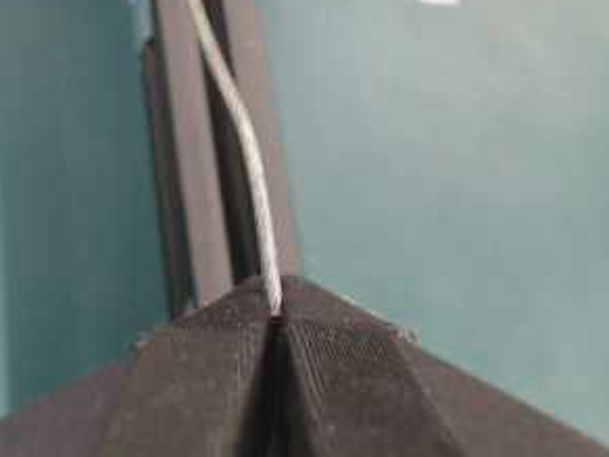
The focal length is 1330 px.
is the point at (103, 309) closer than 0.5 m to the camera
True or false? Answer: True.
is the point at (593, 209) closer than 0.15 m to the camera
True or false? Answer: False.
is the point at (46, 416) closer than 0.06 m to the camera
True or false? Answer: False.
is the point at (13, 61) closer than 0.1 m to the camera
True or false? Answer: False.
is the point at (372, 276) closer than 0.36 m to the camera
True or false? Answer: True.
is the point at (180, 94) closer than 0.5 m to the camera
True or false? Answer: True.
